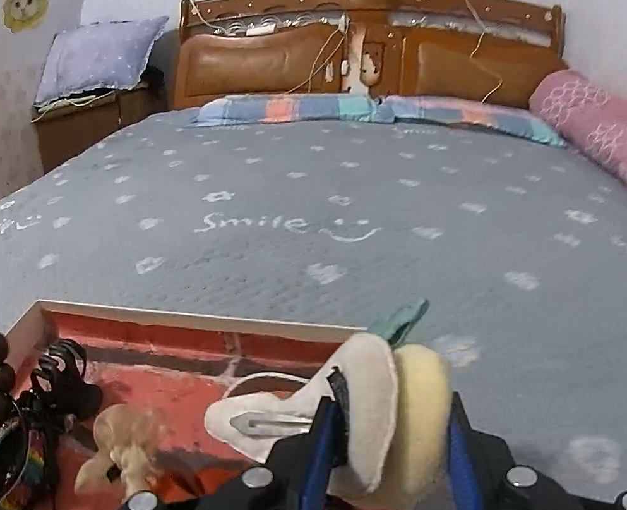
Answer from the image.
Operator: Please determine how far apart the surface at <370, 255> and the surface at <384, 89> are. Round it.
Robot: around 132 cm
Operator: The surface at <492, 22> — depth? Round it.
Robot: around 140 cm
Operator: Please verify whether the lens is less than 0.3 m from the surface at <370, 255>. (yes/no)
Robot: no
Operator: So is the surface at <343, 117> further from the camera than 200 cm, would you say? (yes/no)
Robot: no
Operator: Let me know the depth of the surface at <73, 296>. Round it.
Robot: around 37 cm
